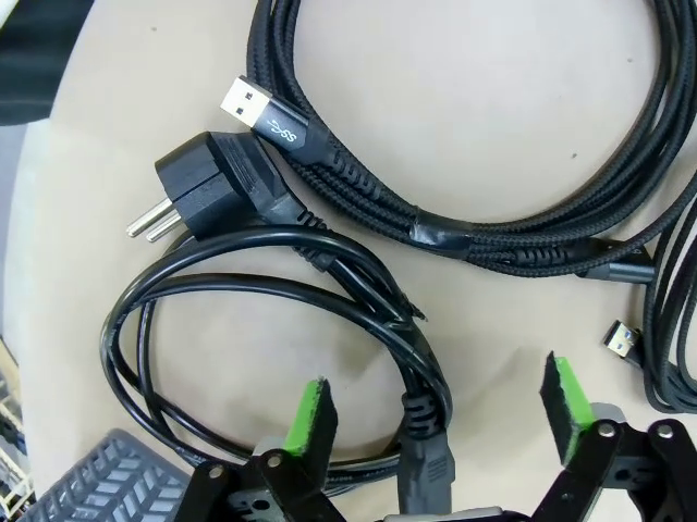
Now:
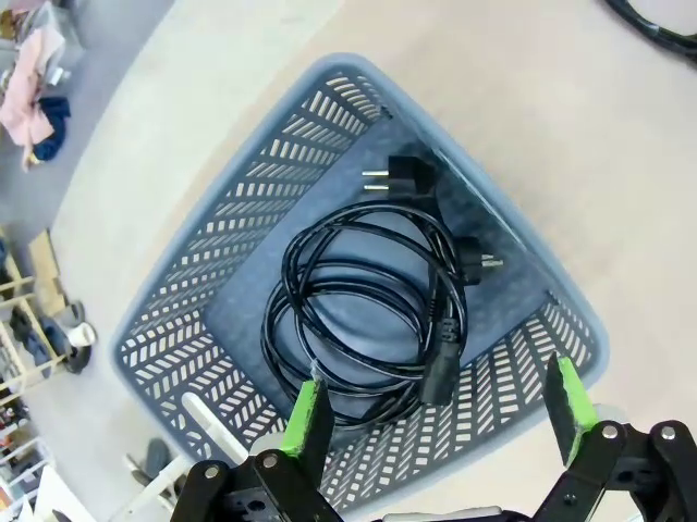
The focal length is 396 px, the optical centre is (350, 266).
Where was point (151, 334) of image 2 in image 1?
out of view
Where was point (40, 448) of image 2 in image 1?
out of view
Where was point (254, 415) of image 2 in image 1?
out of view
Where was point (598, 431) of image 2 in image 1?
on the gripper
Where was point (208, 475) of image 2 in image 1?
on the gripper
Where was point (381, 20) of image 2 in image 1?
[52, 314]
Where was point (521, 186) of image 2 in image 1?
hidden
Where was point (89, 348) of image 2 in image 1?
hidden
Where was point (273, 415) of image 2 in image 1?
out of view
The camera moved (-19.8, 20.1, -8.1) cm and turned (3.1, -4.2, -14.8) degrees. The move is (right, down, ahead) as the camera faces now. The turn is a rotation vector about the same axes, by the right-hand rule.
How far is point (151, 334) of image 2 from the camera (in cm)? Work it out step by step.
Match in image 1: out of view, so can't triangulate
Depth ≈ 32.9 cm
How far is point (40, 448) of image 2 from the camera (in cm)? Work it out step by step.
Match in image 1: out of view, so can't triangulate
Depth ≈ 268.1 cm
